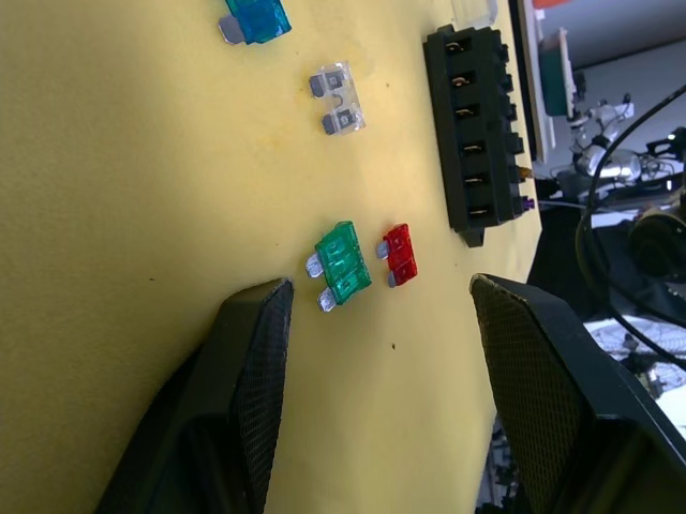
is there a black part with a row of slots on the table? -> yes, there's a black one toward the upper right.
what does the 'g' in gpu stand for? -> graphics
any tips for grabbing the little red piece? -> grip it gently by its plastic body and avoid bending the metal prongs.
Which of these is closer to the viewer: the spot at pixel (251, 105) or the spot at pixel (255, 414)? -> The spot at pixel (255, 414).
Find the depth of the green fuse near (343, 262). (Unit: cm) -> 10.8 centimetres.
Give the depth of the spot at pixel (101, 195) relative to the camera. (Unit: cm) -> 6.1 centimetres.
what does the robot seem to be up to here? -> it seems to be getting ready to pick up a small blade fuse from the table.
